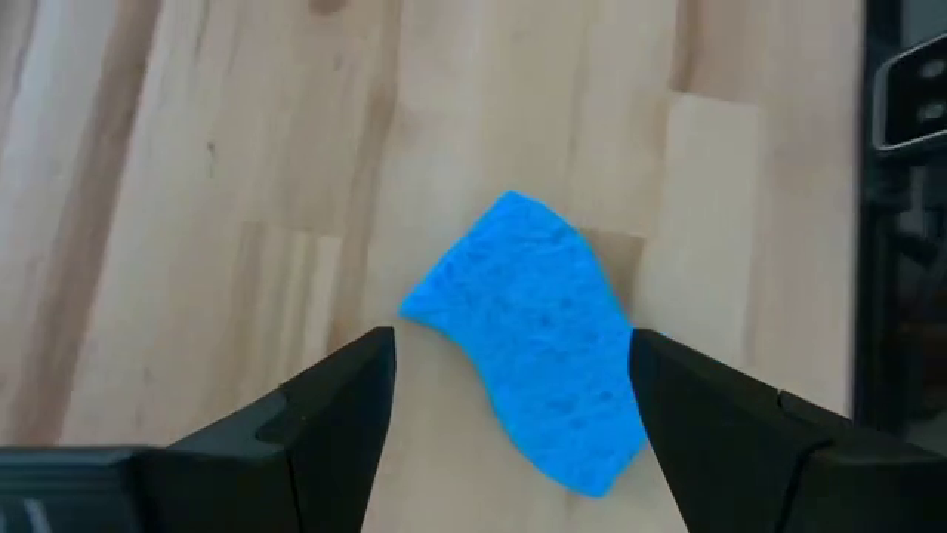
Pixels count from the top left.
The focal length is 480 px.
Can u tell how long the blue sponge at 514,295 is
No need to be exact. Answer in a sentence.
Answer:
I make the blue sponge at 514,295 about 105 mm.
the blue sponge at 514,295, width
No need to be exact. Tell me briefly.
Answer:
Around 62 mm, I'd say.
